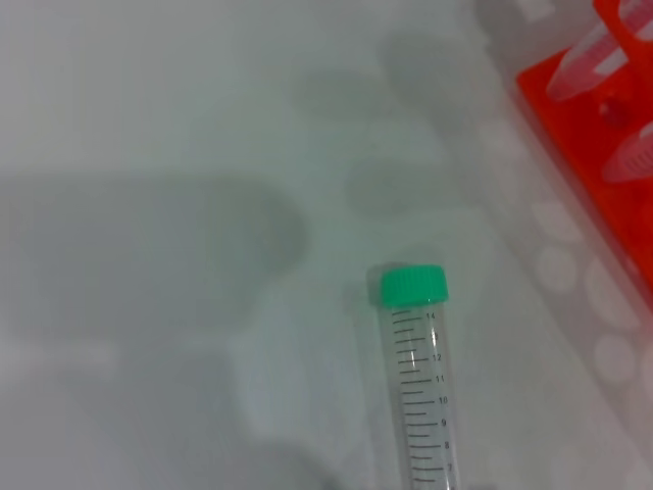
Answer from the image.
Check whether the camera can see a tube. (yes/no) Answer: yes
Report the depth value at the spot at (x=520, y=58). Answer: ~23.9 cm
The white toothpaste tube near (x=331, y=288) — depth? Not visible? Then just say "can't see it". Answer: can't see it
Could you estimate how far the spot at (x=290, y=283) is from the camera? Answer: ~19.8 cm
